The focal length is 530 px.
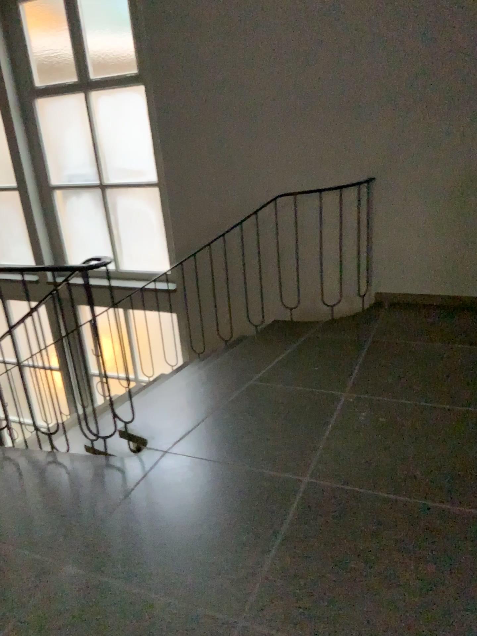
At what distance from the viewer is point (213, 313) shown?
4527 mm

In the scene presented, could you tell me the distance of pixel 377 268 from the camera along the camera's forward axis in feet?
12.9

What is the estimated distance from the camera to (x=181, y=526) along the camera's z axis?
1.98 metres

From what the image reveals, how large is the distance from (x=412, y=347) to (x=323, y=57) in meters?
2.03

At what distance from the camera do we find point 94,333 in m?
3.35

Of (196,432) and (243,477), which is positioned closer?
(243,477)

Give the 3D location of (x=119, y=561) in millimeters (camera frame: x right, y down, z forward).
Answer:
(-411, 872, 1844)

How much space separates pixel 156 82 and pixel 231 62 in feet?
2.13

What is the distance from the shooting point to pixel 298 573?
5.66ft

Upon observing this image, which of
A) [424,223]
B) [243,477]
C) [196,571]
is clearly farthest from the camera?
[424,223]

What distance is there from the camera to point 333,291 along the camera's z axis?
13.5 ft

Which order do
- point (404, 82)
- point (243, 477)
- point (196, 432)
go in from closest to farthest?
point (243, 477) < point (196, 432) < point (404, 82)

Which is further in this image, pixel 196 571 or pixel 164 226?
pixel 164 226

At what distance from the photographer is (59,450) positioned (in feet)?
8.83

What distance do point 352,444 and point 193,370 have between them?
1.32m

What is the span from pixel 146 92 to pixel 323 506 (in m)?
3.48

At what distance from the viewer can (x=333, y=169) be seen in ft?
12.5

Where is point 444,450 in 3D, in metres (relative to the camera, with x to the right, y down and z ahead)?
(0.88, 0.59, 2.25)

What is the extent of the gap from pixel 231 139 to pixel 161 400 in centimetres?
212

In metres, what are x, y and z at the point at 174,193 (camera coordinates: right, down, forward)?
(-0.53, -0.98, 4.41)

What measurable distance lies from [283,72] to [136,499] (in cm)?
299

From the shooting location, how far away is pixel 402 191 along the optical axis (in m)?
3.67

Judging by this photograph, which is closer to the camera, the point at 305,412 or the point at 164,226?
the point at 305,412
